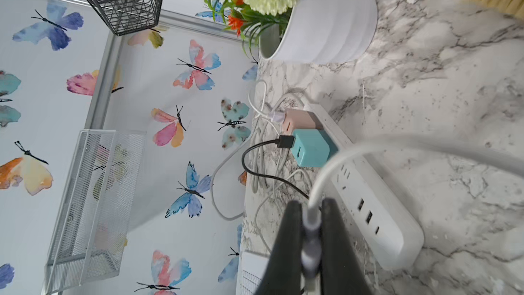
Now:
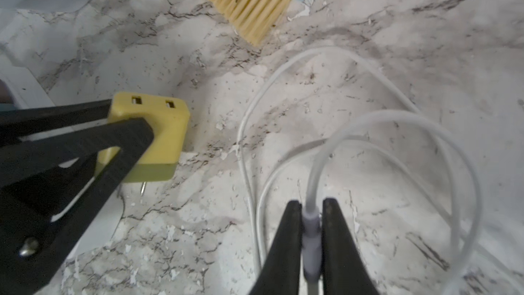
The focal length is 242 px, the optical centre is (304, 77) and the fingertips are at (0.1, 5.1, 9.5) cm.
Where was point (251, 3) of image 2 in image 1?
out of view
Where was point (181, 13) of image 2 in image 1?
[474, 42]
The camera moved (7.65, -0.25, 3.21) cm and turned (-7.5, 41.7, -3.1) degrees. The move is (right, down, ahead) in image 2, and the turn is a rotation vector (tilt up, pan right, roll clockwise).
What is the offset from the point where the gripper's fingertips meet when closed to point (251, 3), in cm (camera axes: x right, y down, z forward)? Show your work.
Same point in image 1: out of view, so can't triangulate
Depth ≈ 15.8 cm
Right of the camera ≈ -3.5 cm
Down from the camera ≈ -4.5 cm
Offset = (right, down, depth) − fingertips = (-3.5, -4.5, 15.8) − (0.1, 5.1, 9.5) = (-3.6, -9.6, 6.3) cm
Would the fingertips close on that exact spot? no
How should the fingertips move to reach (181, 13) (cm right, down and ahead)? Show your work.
Same point in image 1: (474, 42)
Lens distortion: small
Without the rotation = (474, 42) rotated by (7.5, -41.7, 3.1) degrees = (279, 20)
Disparity in x = 279 − 181 = 98 px
Pixels from centre = 279 − 304 = -25 px
Depth = (focal length × move right − pixels from centre × move ahead) ÷ disparity = (242 × 7.65 − (-25) × 3.21) ÷ 98 = (1851.3 − (-80.25)) ÷ 98 = 1931.55 ÷ 98 = 19.7 cm
Right of the camera ≈ -10.1 cm
Down from the camera ≈ -4.9 cm
Offset = (right, down, depth) − fingertips = (-10.1, -4.9, 19.7) − (0.1, 5.1, 9.5) = (-10.2, -10.0, 10.2) cm
Would the fingertips close on that exact spot? no
